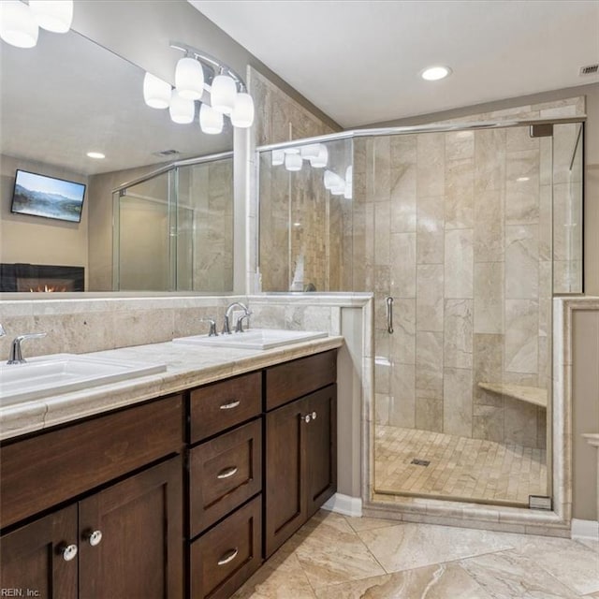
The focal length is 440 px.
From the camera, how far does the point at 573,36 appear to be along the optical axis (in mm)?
2430

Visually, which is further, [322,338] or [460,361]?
[460,361]

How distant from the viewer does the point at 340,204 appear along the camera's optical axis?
263 centimetres

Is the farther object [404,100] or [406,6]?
[404,100]

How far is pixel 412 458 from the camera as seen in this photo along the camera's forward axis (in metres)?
2.81

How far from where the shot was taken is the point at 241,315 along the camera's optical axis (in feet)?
7.92

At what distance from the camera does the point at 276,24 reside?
229cm

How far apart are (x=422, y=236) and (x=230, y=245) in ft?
5.07

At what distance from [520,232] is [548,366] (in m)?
1.10

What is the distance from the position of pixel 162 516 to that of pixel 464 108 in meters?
3.36

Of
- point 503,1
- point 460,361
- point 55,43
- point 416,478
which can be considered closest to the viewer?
point 55,43

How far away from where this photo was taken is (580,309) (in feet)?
6.82

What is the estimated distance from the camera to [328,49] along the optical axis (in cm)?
253

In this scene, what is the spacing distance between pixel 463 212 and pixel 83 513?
3.00 m

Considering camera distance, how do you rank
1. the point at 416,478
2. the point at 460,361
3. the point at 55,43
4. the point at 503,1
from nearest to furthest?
the point at 55,43 < the point at 503,1 < the point at 416,478 < the point at 460,361

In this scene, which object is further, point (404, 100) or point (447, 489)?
point (404, 100)

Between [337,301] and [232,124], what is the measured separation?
1096 mm

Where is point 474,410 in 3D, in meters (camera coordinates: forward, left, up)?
(3.17, -1.25, -0.79)

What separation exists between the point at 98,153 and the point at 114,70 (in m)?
0.36

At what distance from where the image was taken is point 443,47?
252cm

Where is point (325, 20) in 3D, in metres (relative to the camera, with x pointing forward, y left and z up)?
(2.25, -0.13, 1.42)

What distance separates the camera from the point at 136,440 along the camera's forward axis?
1104 mm

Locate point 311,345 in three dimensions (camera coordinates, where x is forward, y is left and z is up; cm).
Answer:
(196, -5, -20)
